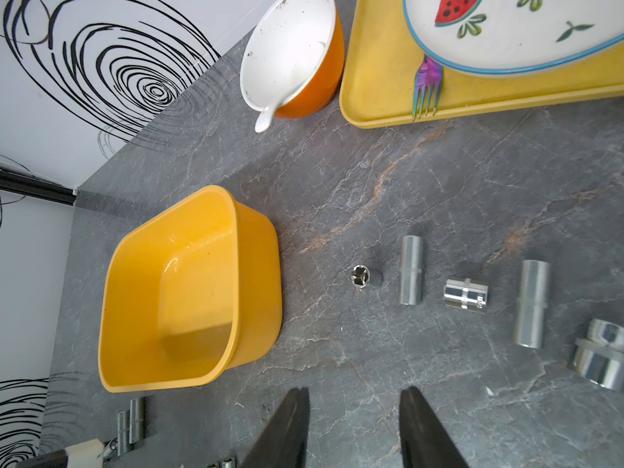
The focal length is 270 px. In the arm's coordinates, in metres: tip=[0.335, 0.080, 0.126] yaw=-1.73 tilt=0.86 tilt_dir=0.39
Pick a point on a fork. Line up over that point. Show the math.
Fork: pixel (430, 72)
Spot straight below the gripper: (440, 358)
Gap right in the image ~ 0.008 m (measured parallel to the ground, though from here the point appears left of the landing spot)
Gap up in the image ~ 0.212 m
Image right, in the arm's axes = (cos(yaw), sin(yaw)) = (cos(-1.73), sin(-1.73)) = (-0.159, -0.987)
Image up, in the arm's axes = (-sin(yaw), cos(yaw)) = (0.987, -0.159)
Move = gap right * image right + gap up * image up = 0.008 * (-0.159, -0.987) + 0.212 * (0.987, -0.159) = (0.208, -0.042) m
Target = tip + move = (0.335, 0.080) + (0.208, -0.042) = (0.543, 0.038) m
Distance to move = sqrt(0.208**2 + (-0.042)**2) = 0.212 m
Already lined up (within 0.02 m)? 0.212 >= 0.02, so no
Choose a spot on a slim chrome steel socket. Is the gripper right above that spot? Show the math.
Slim chrome steel socket: pixel (533, 290)
Spot straight below the gripper: (440, 358)
Gap right in the image ~ 0.060 m
Gap up in the image ~ 0.042 m
Image right, in the arm's axes = (cos(yaw), sin(yaw)) = (cos(-1.73), sin(-1.73)) = (-0.159, -0.987)
Image up, in the arm's axes = (-sin(yaw), cos(yaw)) = (0.987, -0.159)
Move = gap right * image right + gap up * image up = 0.060 * (-0.159, -0.987) + 0.042 * (0.987, -0.159) = (0.032, -0.066) m
Target = tip + move = (0.335, 0.080) + (0.032, -0.066) = (0.367, 0.014) m
Distance to move = sqrt(0.032**2 + (-0.066)**2) = 0.073 m
Lined up (within 0.02 m)? 0.073 >= 0.02, so no
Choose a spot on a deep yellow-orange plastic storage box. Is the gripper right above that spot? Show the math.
Deep yellow-orange plastic storage box: pixel (193, 287)
Spot straight below the gripper: (440, 358)
Gap right in the image ~ -0.302 m
Gap up in the image ~ 0.057 m
Image right, in the arm's axes = (cos(yaw), sin(yaw)) = (cos(-1.73), sin(-1.73)) = (-0.159, -0.987)
Image up, in the arm's axes = (-sin(yaw), cos(yaw)) = (0.987, -0.159)
Move = gap right * image right + gap up * image up = -0.302 * (-0.159, -0.987) + 0.057 * (0.987, -0.159) = (0.104, 0.289) m
Target = tip + move = (0.335, 0.080) + (0.104, 0.289) = (0.439, 0.369) m
Distance to move = sqrt(0.104**2 + 0.289**2) = 0.307 m
Lined up (within 0.02 m)? 0.307 >= 0.02, so no
